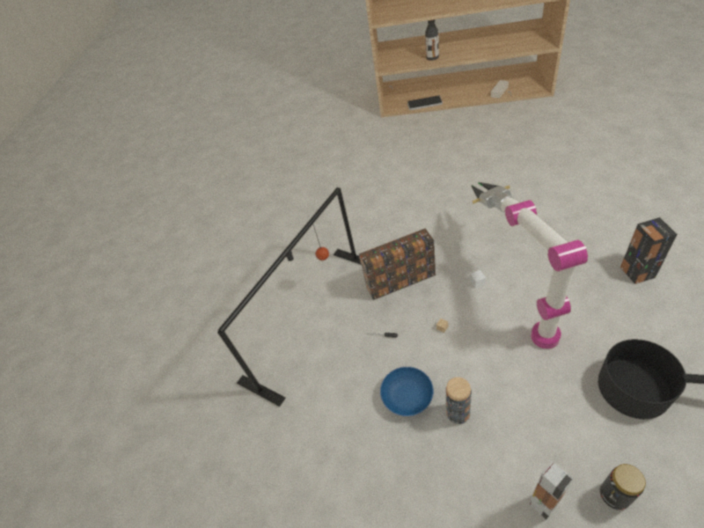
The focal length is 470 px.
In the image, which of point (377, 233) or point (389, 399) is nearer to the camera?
point (389, 399)

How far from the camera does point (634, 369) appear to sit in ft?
3.989

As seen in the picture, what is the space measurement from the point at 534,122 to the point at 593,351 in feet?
3.563

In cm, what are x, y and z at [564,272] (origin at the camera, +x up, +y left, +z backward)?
(-1.9, -48.3, -107.0)

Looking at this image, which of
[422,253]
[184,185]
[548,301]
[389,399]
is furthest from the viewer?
[184,185]

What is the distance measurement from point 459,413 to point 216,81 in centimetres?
234.3

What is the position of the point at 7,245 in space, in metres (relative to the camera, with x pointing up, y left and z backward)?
(0.077, 1.466, -2.005)

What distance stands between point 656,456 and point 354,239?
1063 millimetres

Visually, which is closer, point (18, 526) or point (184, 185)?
point (18, 526)

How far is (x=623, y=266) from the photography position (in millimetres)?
1411

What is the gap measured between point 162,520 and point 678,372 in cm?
130.4

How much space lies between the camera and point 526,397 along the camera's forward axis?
3.995ft

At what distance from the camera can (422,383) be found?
4.185ft

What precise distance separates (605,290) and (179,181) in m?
1.736

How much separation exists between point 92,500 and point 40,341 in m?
0.654

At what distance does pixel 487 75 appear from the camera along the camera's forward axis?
2.248 m

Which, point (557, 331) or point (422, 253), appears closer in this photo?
point (557, 331)

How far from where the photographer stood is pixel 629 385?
1190mm

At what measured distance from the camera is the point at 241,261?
1712mm

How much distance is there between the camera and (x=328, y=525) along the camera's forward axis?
1.097 m

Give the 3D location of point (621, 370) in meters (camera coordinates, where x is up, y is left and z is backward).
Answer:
(-0.276, -0.697, -1.218)

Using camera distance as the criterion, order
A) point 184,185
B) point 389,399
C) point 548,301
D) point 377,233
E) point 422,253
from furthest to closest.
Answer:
point 184,185 → point 377,233 → point 422,253 → point 389,399 → point 548,301

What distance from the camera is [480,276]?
1.450 metres
